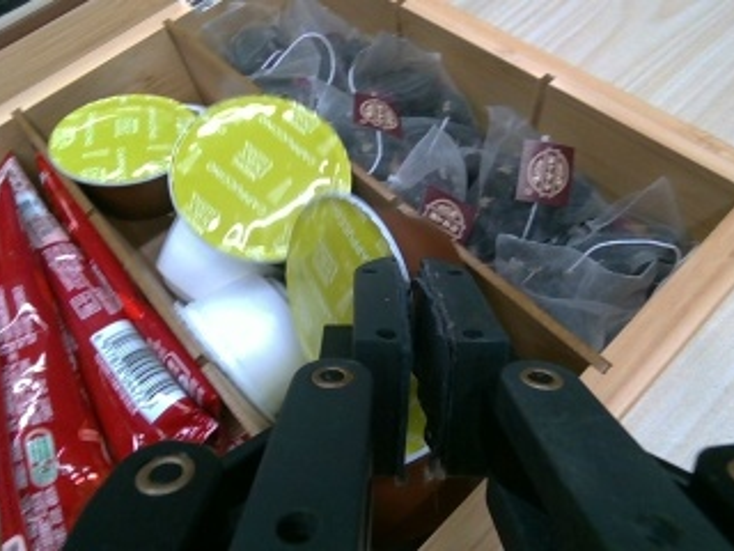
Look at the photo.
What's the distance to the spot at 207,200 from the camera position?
I'd say 6 inches.
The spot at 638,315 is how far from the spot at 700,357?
They're about 3 inches apart.
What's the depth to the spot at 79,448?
Close to 5 inches.
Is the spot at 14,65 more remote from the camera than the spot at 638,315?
yes
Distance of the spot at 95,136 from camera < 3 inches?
no
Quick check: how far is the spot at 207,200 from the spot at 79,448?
That's roughly 3 inches.
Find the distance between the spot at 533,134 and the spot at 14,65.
I get 8 inches.
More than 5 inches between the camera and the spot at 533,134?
yes
